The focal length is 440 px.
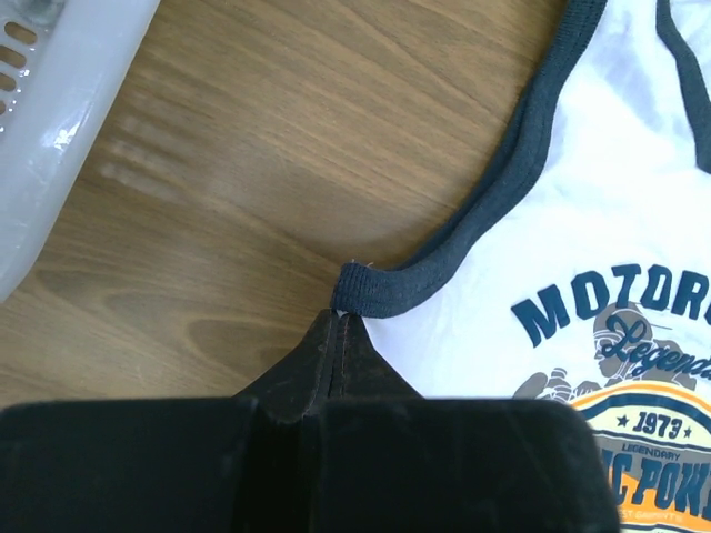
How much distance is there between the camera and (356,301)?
0.193 meters

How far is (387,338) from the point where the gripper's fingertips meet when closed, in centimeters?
6.5

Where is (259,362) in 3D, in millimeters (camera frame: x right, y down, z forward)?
(-46, 42, 202)

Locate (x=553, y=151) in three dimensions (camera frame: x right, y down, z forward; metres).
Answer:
(0.098, -0.061, 0.217)

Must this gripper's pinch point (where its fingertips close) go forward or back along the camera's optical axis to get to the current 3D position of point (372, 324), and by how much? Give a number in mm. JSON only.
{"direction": "forward", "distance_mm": 58}

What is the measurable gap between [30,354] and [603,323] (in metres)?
0.279

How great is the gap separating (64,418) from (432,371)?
0.197 m

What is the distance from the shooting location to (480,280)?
21.9 centimetres

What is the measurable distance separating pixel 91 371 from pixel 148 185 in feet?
0.274

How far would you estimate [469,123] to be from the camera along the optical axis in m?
0.214

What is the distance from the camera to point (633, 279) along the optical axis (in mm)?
238

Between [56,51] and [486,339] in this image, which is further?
[486,339]

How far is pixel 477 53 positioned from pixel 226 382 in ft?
0.649

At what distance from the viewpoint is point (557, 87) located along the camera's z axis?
21.5 centimetres

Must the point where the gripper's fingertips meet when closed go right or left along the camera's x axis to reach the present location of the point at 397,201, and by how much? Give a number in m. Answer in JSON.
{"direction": "right", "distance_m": 0.024}

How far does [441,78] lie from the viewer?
208mm

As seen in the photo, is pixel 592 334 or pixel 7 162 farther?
pixel 592 334

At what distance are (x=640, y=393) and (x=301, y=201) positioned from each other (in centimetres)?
22.1

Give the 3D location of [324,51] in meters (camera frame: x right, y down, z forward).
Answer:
(-0.015, -0.100, 0.194)

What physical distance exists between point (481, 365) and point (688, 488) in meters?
0.169

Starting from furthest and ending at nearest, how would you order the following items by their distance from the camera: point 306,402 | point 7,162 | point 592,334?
point 592,334
point 7,162
point 306,402

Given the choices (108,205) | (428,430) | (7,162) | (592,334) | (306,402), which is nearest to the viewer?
(428,430)

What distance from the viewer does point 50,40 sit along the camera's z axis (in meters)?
0.141

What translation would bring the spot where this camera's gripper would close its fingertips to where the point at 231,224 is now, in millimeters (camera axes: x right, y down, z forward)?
(-51, -38, 43)

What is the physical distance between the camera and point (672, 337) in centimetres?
24.6

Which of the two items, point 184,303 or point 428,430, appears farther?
point 184,303

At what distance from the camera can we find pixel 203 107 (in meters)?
0.185
